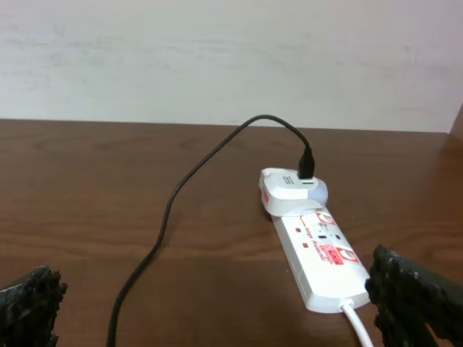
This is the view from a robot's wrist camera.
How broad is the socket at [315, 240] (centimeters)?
6.4 cm
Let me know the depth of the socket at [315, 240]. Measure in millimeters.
313 mm
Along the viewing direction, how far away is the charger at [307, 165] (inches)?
13.8 in
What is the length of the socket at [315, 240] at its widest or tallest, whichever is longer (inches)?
6.6 in
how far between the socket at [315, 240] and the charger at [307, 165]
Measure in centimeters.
8.5 cm
